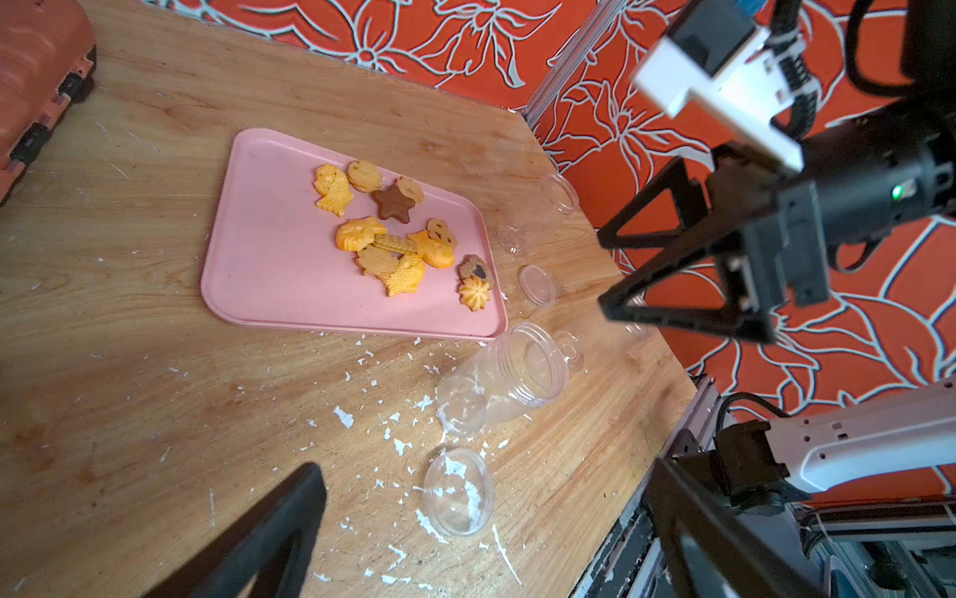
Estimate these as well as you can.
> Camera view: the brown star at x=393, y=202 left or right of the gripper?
left
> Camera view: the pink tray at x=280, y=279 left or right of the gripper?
left
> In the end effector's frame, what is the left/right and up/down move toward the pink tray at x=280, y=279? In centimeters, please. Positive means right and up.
[-18.6, -4.2]
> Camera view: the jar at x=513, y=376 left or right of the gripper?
right
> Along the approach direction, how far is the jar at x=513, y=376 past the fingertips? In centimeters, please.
13.7
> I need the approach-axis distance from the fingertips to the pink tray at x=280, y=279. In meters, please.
0.215
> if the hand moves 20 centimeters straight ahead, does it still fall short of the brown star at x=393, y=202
Yes
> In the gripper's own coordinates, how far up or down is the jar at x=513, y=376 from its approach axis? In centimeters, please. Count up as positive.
-8.3
